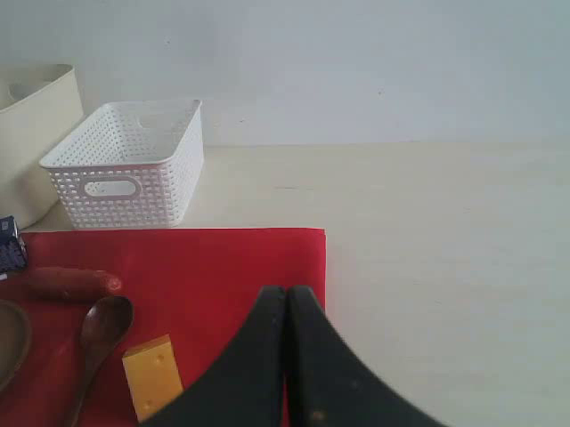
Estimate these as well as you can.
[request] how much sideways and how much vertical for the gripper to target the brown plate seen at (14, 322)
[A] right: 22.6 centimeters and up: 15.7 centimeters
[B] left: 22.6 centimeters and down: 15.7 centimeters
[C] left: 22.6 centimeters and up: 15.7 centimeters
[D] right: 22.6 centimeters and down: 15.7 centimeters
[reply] B
